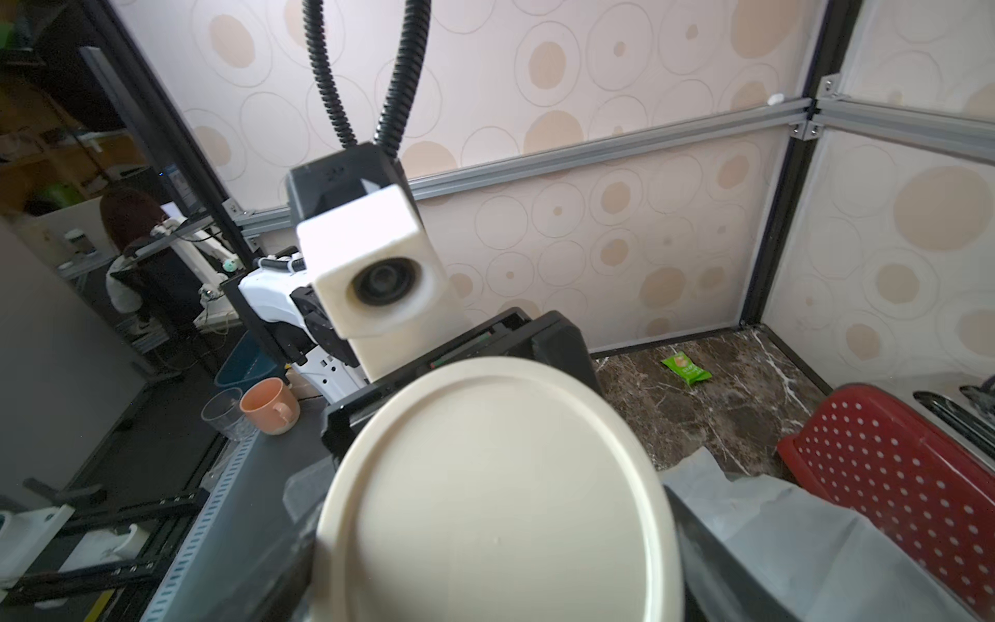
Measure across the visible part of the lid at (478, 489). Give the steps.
True size ~ 7.5 cm
Endpoints: (330, 489), (662, 489)
Size in pixels = 662 - 330 = 332 px
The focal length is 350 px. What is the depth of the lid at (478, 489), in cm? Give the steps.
Depth = focal length * true size / size in pixels = 350 * 7.5 / 332 = 7.9 cm
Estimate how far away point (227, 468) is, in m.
0.746
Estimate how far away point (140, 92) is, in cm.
50.3
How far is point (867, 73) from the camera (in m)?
0.515
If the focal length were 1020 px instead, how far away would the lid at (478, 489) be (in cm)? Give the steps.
Depth = focal length * true size / size in pixels = 1020 * 7.5 / 332 = 23.0 cm
